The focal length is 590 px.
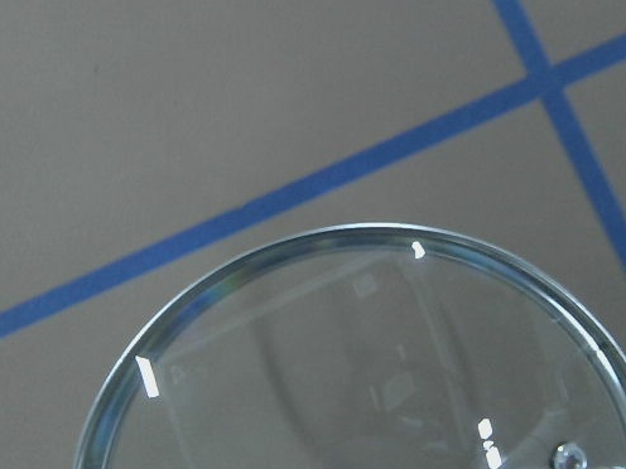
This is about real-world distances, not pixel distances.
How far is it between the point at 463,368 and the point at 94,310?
6.00 inches

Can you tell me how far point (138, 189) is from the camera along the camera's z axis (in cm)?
24.7

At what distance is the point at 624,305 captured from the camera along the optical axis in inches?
8.86

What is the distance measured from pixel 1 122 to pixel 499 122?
0.679 feet

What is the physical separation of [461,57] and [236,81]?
0.09 m

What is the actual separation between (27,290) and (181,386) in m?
0.08

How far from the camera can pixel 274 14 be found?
0.24 meters

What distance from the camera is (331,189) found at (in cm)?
23.8

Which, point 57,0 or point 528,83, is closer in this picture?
point 528,83

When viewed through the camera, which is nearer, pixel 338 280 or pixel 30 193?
pixel 338 280

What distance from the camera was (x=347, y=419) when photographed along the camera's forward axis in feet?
0.76

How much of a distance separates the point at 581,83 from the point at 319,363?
152mm

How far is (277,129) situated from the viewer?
24.0cm

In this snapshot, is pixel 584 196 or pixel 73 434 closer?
pixel 584 196

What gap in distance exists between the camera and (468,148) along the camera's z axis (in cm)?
23.2

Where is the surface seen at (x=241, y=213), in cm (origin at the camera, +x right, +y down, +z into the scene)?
(-2.9, -0.9, 24.2)

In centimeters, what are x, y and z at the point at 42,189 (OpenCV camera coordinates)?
(-11.3, -1.9, 25.2)

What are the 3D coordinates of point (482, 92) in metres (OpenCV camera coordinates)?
(0.068, -0.057, 0.231)

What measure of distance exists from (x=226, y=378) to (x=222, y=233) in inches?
2.28

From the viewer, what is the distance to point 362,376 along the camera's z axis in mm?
231

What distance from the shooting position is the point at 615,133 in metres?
0.23
